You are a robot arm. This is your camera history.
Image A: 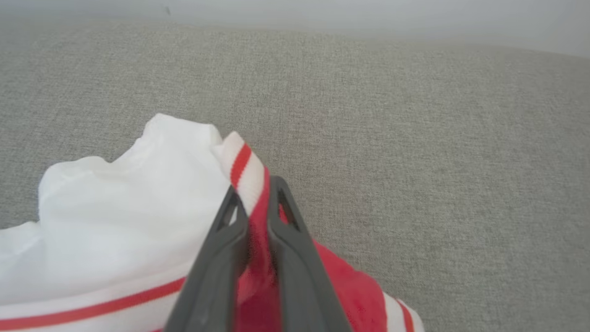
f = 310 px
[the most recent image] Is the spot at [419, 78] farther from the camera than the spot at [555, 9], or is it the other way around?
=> spot at [555, 9]
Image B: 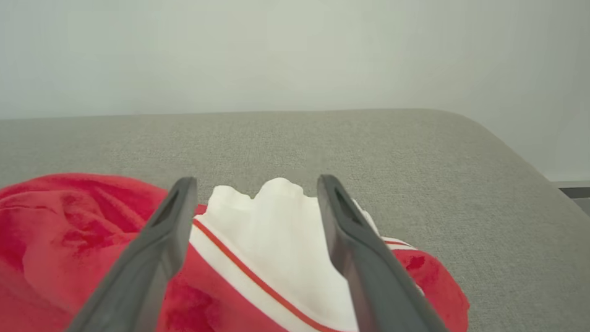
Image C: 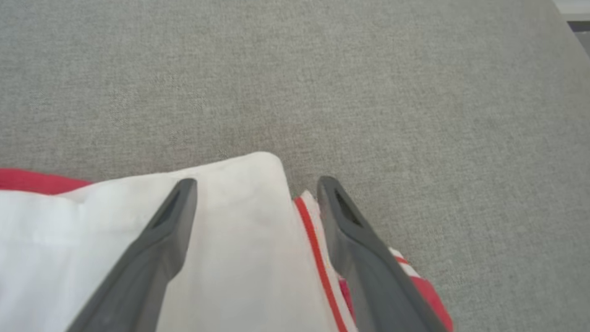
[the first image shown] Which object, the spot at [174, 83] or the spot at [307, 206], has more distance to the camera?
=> spot at [174, 83]
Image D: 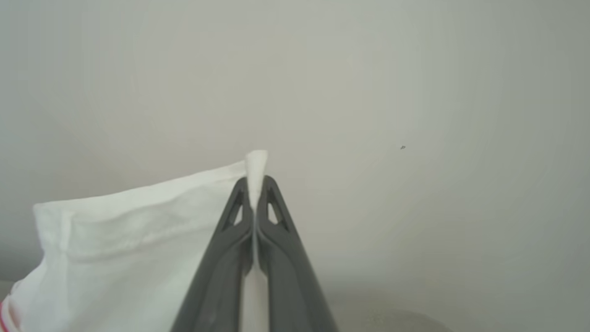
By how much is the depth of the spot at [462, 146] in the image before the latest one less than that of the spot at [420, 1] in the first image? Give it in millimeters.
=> 181
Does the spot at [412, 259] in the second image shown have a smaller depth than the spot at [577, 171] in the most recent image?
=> Yes.
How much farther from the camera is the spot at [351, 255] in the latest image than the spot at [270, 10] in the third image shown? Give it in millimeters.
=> 319
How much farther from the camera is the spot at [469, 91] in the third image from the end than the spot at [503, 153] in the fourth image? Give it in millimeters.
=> 206
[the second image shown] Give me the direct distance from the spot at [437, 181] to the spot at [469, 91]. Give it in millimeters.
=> 419
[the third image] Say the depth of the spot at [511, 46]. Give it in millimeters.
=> 235
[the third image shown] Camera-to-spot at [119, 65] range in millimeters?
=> 179
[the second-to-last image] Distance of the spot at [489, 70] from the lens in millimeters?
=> 220
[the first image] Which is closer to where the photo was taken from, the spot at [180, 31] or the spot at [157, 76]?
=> spot at [157, 76]
